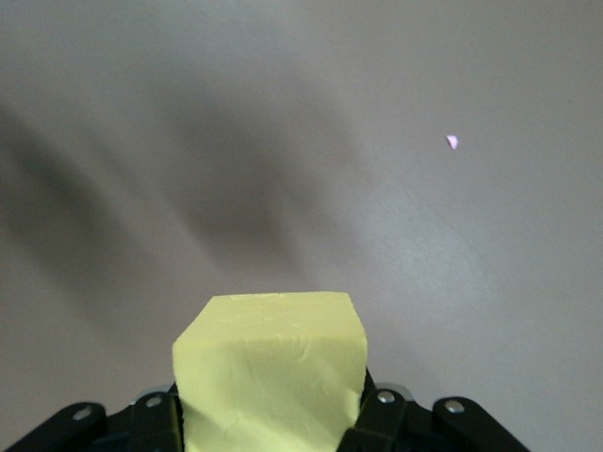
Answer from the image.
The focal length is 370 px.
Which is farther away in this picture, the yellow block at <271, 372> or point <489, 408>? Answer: point <489, 408>
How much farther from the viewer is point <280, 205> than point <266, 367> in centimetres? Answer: 18.4 cm
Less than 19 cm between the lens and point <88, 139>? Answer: no
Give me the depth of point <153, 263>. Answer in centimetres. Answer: 31.5 cm
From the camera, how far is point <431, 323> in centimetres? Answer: 30.5 cm
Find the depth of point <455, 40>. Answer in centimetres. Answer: 26.6 cm
